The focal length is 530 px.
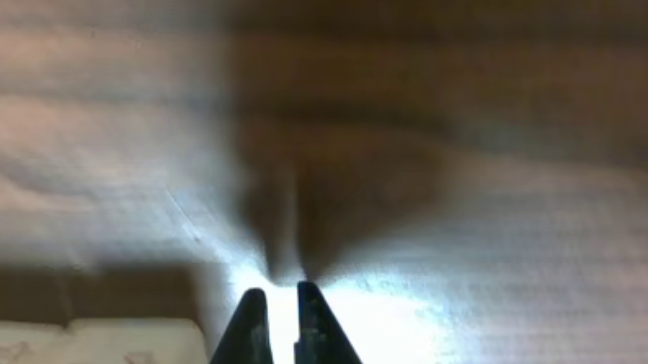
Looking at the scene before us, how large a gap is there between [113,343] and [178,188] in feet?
0.117

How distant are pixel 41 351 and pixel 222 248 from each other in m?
0.043

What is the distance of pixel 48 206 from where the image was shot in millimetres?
104

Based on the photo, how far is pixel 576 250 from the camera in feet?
0.327

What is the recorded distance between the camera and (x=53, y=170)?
100mm

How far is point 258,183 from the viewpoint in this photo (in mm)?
99

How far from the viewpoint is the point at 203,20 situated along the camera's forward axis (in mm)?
87

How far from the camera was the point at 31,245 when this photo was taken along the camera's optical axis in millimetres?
108

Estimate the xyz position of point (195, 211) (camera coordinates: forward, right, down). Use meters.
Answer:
(0.102, -0.025, 0.006)

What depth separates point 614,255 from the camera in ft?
0.326

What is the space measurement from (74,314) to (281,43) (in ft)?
0.247

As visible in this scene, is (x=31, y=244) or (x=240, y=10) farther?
(x=31, y=244)

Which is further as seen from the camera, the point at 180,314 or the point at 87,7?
the point at 180,314

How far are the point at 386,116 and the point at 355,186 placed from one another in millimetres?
14

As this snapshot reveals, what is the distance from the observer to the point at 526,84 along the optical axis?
0.291 feet

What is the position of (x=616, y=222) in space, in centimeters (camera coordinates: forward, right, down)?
(9.7, 5.0, 0.7)

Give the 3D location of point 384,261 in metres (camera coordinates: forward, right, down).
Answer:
(0.103, 0.011, 0.015)

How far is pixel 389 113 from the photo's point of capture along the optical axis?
0.302 ft

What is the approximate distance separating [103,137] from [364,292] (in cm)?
5.8

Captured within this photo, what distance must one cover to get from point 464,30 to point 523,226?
0.036 meters
